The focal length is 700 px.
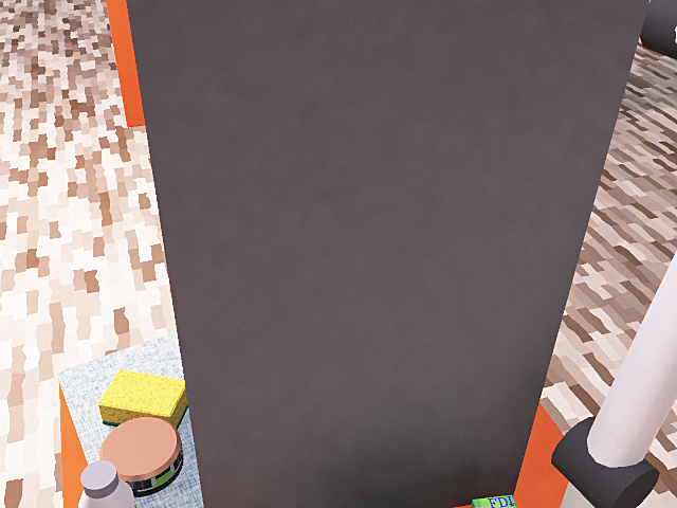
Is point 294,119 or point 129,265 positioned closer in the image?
point 294,119

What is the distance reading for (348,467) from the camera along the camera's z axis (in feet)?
2.146

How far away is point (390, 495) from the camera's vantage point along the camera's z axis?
0.694 meters

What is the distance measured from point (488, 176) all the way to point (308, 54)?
0.159 metres

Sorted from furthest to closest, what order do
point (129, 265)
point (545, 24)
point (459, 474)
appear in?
point (129, 265), point (459, 474), point (545, 24)

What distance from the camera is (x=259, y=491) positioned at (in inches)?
25.52

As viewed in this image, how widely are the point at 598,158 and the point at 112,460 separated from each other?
555 millimetres

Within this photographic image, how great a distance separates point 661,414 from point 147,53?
43.5 centimetres

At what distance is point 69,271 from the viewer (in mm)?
2124

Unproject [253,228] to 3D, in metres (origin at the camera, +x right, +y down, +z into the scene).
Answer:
(-0.058, -0.018, 0.479)

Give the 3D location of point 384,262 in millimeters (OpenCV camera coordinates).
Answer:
(34, 7, 520)

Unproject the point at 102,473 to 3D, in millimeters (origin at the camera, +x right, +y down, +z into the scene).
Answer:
(-206, 191, 610)

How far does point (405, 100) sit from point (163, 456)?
47.8 cm

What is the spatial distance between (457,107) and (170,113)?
0.599ft

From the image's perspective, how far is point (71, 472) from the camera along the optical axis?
29.74 inches

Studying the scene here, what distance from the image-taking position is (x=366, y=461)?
25.78 inches

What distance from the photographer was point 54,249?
7.269 ft

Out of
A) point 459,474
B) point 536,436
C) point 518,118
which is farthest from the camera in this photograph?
point 536,436

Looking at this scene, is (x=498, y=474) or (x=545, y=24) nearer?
(x=545, y=24)

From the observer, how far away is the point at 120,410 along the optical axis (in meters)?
0.786

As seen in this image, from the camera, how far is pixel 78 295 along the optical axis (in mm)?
2032

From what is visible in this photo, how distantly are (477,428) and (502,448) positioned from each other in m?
0.048

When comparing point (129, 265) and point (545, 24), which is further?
point (129, 265)
